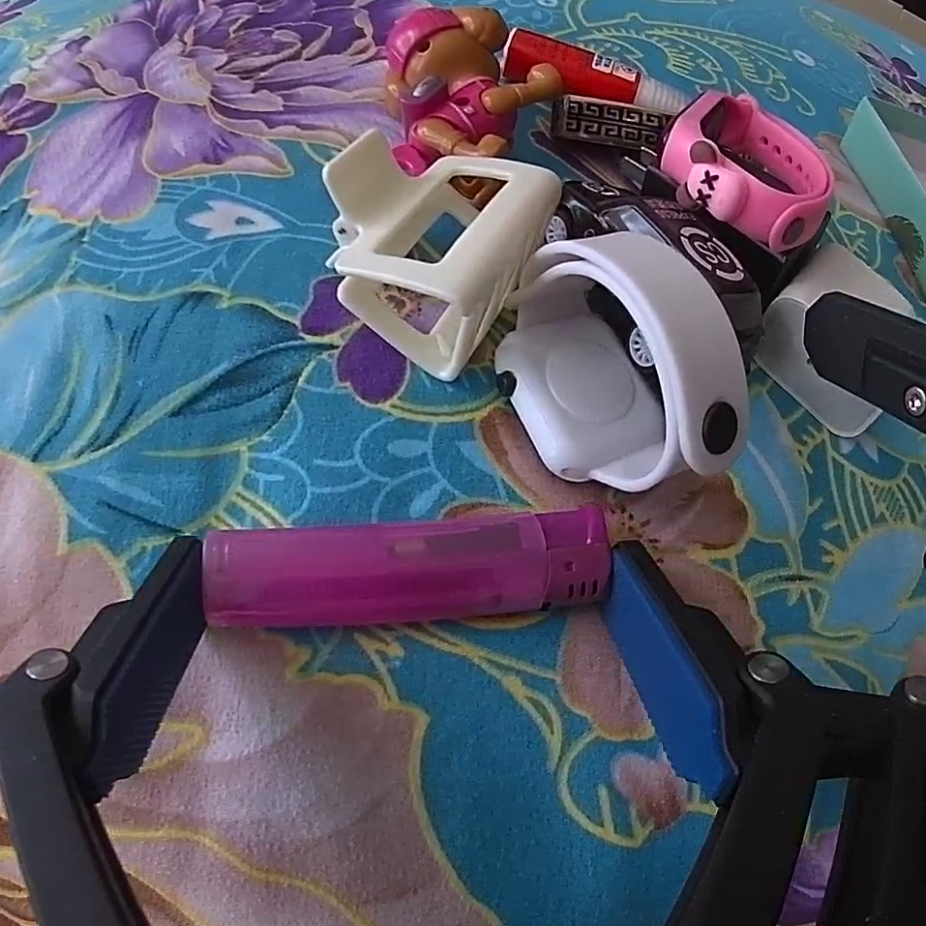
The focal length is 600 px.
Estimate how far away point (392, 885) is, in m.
0.08
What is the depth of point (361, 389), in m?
0.14
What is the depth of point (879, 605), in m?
0.11
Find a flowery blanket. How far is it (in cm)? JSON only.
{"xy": [39, 327], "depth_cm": 14.6}
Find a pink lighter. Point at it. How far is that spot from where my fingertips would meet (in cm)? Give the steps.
Where the fingertips would meet: at (401, 538), depth ≈ 13.1 cm
Pink lighter: at (506, 563), depth ≈ 10.5 cm
Forward = object depth - fingertip depth = 10.5 - 13.1 = -2.6 cm
Right of the fingertips ≈ 2.0 cm
Down from the fingertips ≈ -0.1 cm
Straight-line distance = √(forward² + right² + down²) = √((-2.6)² + 2.0² + (-0.1)²) = 3.3 cm
